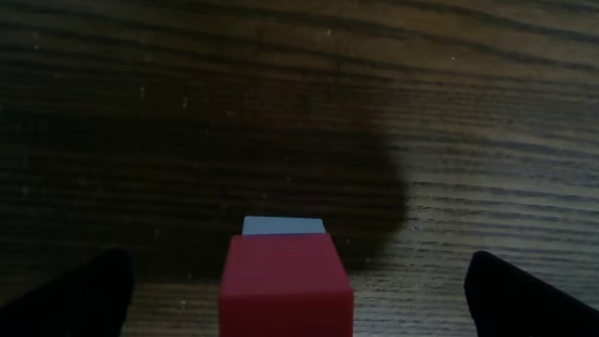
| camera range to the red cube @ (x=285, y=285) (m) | 0.07 |
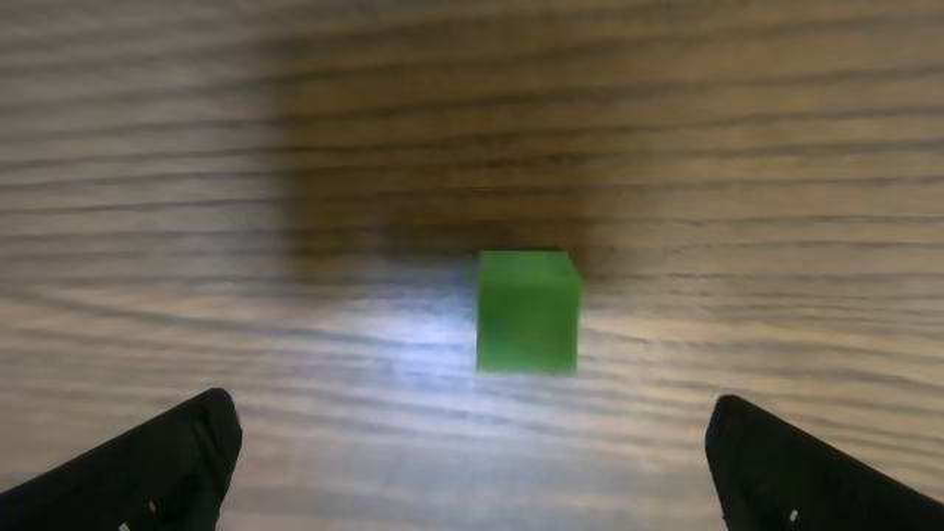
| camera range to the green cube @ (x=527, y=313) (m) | 0.12 |
